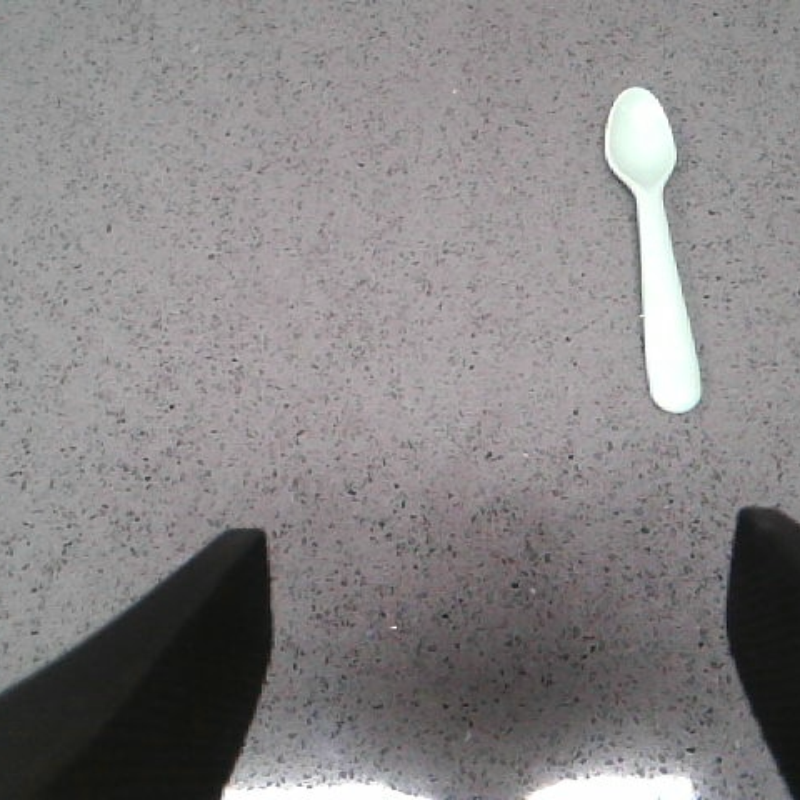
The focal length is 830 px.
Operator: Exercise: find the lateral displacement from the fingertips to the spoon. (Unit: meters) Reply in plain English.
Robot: About 0.070 m right, I think.
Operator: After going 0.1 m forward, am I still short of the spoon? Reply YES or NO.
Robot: YES
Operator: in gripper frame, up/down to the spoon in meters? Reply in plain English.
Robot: 0.027 m up.
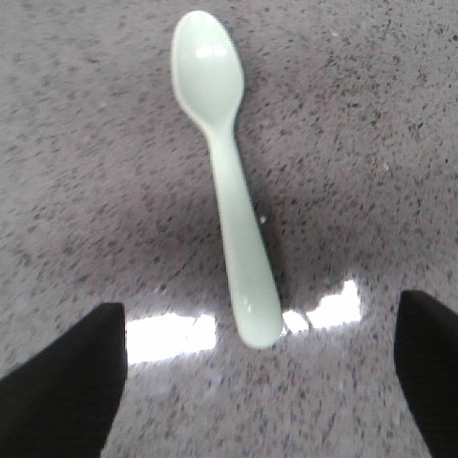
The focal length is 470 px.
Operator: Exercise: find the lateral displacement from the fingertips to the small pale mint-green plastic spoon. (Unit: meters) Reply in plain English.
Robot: About 0.022 m left, I think.
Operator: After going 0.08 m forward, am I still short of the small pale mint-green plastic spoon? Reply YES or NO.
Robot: YES
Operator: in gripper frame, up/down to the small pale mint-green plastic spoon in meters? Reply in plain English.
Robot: 0.051 m up.
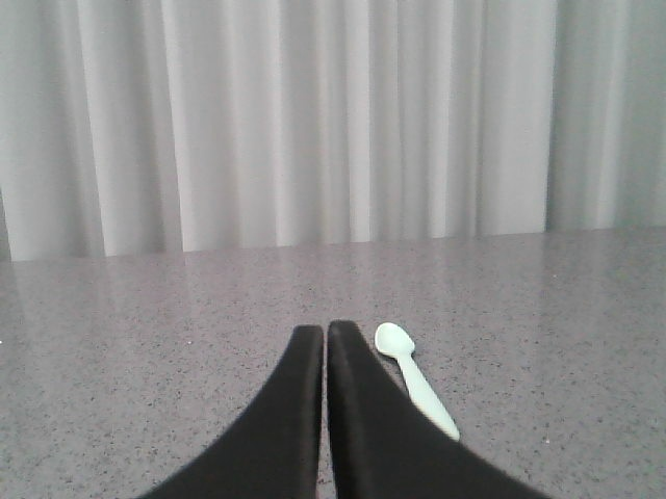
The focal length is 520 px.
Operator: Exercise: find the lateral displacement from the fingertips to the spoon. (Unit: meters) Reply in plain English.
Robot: About 0.065 m right, I think.
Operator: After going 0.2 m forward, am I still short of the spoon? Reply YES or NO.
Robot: YES
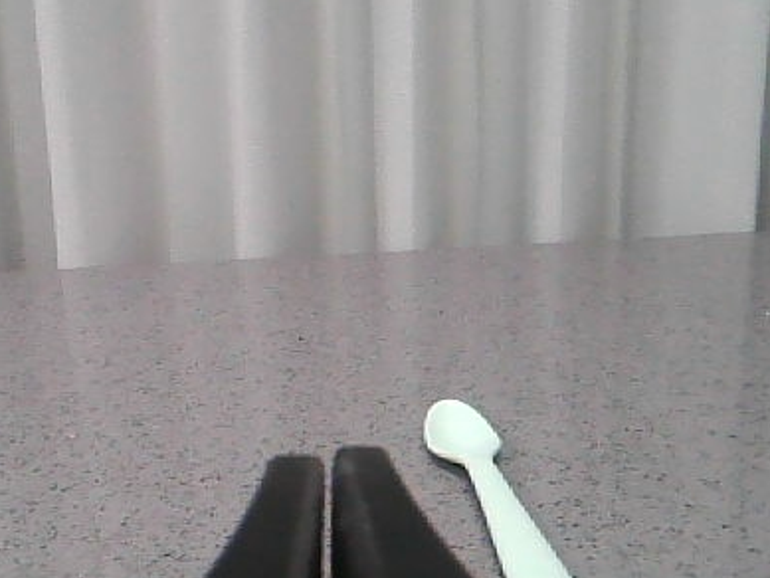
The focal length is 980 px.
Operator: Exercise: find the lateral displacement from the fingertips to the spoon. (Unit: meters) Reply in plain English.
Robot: About 0.067 m right, I think.
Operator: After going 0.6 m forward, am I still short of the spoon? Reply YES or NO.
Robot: NO
